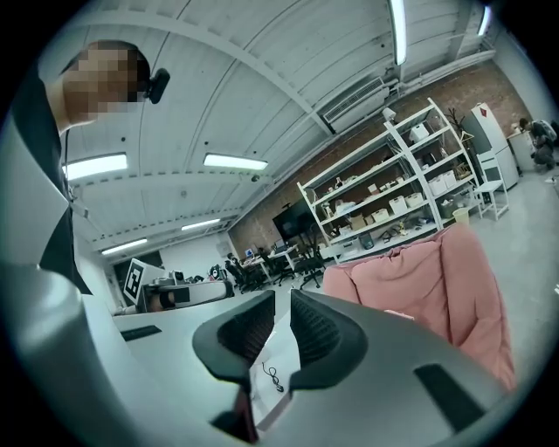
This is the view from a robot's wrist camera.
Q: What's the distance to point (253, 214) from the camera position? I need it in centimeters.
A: 528.5
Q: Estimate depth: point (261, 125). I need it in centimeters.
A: 205.1
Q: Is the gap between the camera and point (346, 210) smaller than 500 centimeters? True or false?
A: True
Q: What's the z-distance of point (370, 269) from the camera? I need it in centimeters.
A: 51.3
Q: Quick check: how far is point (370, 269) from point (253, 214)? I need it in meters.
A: 5.092
